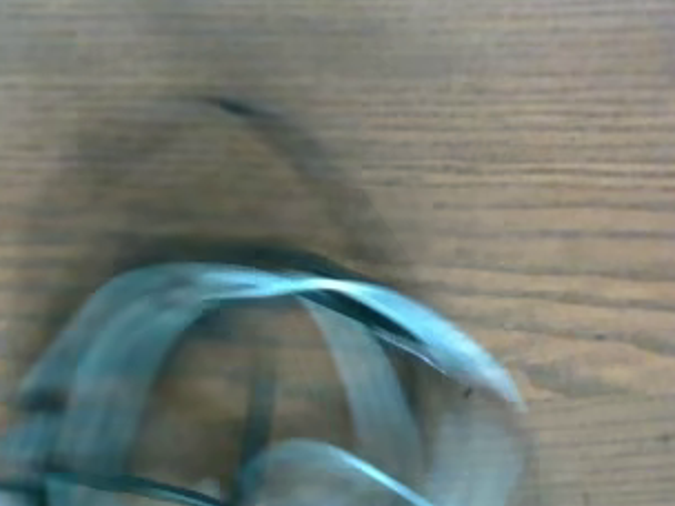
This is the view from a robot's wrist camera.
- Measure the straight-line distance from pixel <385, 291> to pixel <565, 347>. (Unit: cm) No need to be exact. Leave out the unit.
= 7
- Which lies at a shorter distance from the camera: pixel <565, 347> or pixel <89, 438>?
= pixel <89, 438>
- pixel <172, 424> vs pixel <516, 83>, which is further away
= pixel <516, 83>
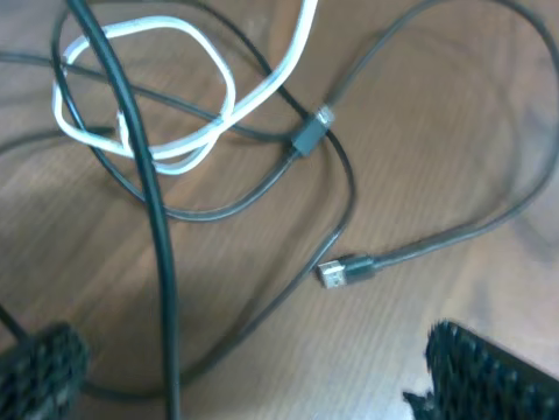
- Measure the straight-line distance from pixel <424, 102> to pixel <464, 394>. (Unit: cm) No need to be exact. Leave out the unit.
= 25
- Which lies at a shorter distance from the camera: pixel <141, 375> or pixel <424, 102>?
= pixel <141, 375>
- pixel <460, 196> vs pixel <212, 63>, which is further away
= pixel <212, 63>
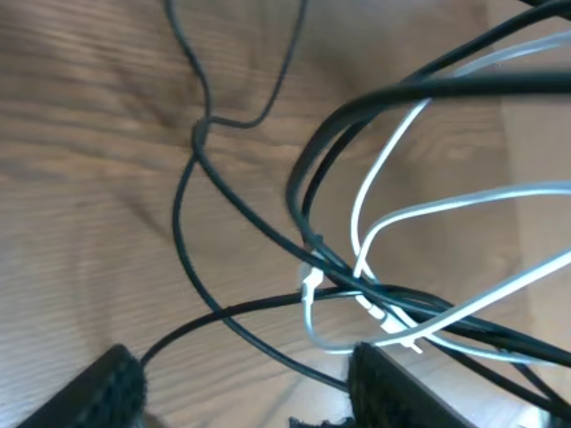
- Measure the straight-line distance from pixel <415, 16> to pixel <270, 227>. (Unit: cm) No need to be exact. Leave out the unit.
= 43
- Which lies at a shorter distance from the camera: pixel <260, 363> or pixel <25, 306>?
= pixel <25, 306>
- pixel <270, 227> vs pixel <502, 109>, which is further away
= pixel <502, 109>
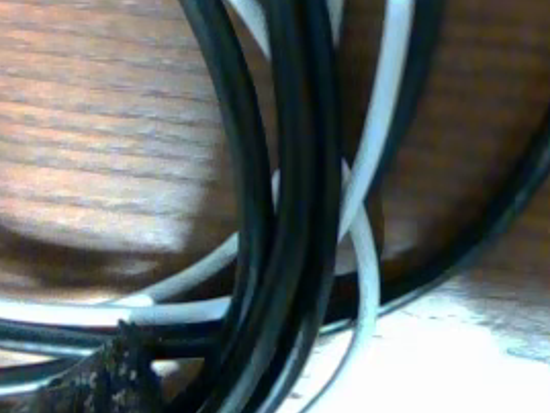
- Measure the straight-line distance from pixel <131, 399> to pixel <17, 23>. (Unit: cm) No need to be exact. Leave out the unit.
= 6
